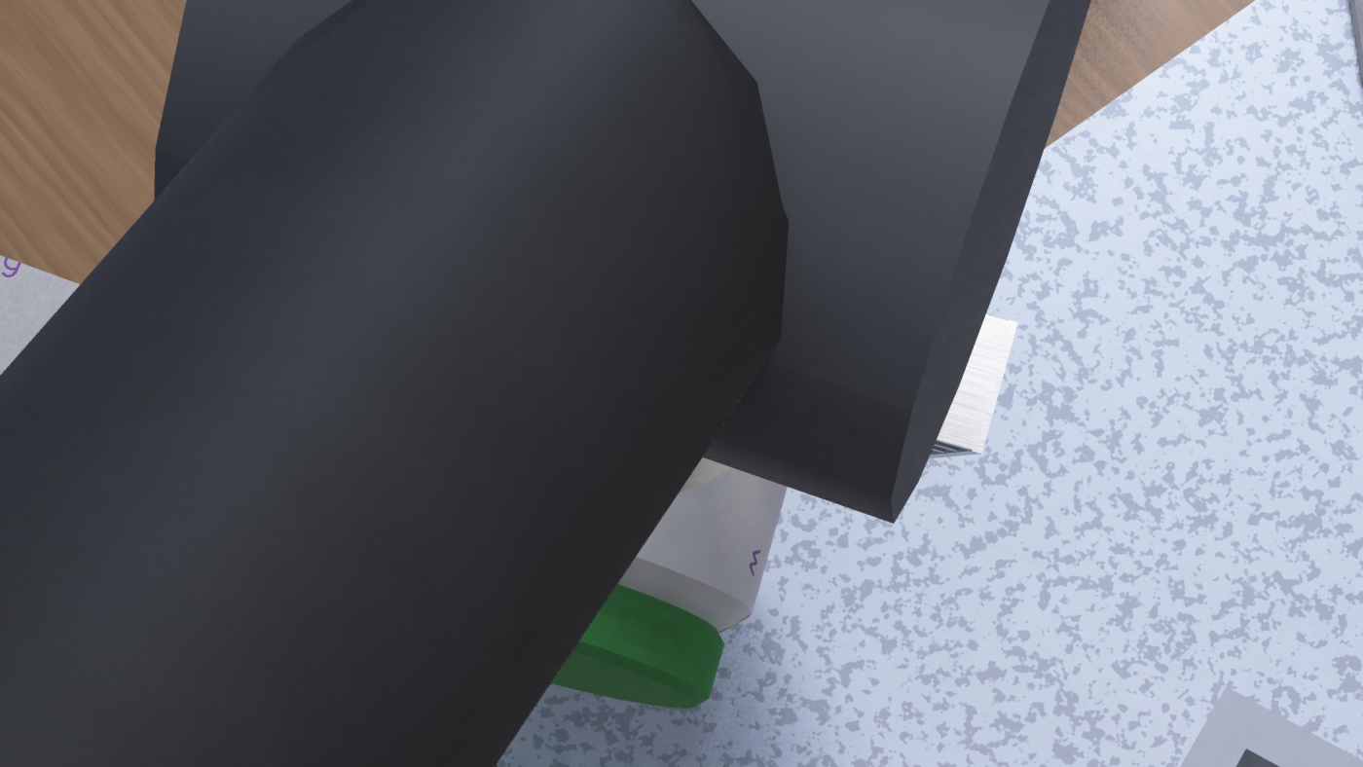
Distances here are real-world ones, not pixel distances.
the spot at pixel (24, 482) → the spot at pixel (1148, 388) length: 565mm
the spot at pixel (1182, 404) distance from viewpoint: 1144mm
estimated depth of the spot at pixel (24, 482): 608mm
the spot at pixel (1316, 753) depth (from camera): 1035mm
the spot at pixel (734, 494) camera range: 1025mm
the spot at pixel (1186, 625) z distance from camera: 1125mm
